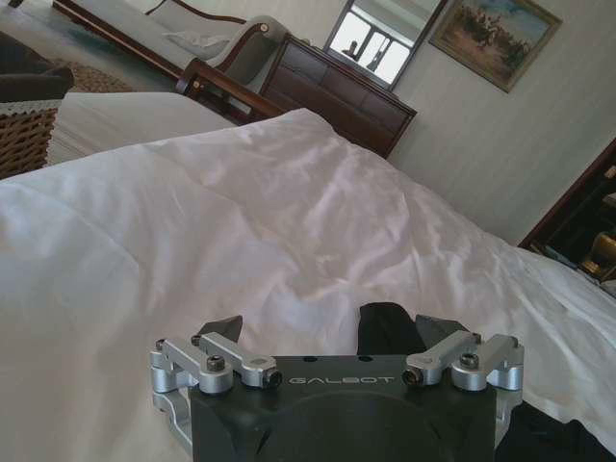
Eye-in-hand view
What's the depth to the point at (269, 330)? 35 centimeters
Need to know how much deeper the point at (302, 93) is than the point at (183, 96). 144 centimeters
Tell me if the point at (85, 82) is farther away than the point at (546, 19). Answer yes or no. No
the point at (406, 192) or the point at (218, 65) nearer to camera The point at (406, 192)
